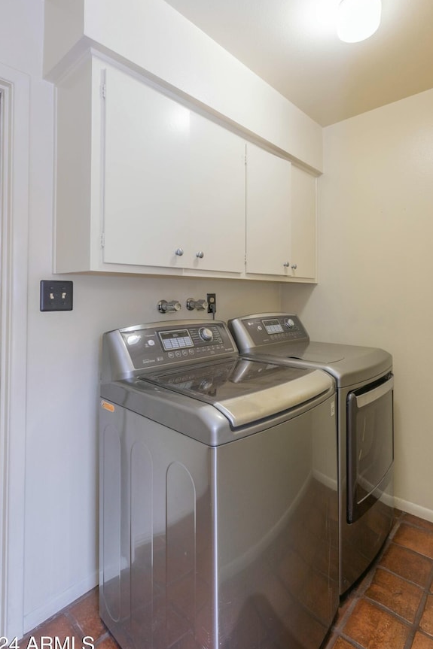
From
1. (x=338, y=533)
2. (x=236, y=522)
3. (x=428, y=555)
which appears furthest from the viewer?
(x=428, y=555)

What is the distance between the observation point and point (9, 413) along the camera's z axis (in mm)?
1261

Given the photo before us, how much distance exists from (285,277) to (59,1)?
5.25 ft

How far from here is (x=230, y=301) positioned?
2.16m

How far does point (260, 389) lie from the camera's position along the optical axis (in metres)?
1.10

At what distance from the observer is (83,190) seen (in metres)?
1.19

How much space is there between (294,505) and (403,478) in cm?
138

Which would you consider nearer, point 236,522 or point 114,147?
point 236,522

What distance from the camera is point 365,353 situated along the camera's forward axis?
1777 mm

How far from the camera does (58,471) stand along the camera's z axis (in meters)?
1.40

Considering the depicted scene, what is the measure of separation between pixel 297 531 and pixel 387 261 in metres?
1.65

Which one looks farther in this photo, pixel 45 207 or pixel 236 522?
pixel 45 207

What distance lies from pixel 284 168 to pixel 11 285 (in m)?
1.60

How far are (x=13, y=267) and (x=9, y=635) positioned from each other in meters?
1.36

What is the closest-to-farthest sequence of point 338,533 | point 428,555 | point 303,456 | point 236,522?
point 236,522 → point 303,456 → point 338,533 → point 428,555

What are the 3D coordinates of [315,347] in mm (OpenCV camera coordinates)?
(566, 131, 1946)

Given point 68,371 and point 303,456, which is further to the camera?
point 68,371

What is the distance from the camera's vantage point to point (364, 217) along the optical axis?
2185 mm

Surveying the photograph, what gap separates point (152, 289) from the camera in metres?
1.70

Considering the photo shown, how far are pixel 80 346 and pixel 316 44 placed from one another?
1738mm

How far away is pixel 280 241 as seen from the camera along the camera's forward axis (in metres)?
2.00

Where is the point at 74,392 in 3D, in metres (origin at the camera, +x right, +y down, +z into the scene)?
(-0.60, 0.28, 1.44)

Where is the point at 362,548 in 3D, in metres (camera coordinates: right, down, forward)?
(0.66, 1.01, 1.56)
